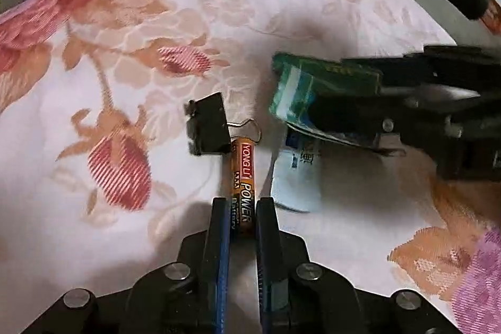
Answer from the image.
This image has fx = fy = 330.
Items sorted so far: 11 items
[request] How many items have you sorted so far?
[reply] 11 items
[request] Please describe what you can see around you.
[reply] A pale cloth with a pattern of flowers and leaves covers the surface. On it are a small battery, a black binder clip, a pale tube-like item and a green packet-like item. My dark gripper fingers reach in from the bottom, and another black mechanical gripper comes in from the right.
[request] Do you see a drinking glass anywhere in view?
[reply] No, there is no drinking glass in view.
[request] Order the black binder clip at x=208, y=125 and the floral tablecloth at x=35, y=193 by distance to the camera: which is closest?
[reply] floral tablecloth
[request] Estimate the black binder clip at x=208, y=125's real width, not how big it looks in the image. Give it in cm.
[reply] 1.8
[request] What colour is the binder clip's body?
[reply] Black
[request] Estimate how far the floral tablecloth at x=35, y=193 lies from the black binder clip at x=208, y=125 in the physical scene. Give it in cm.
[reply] 7.6
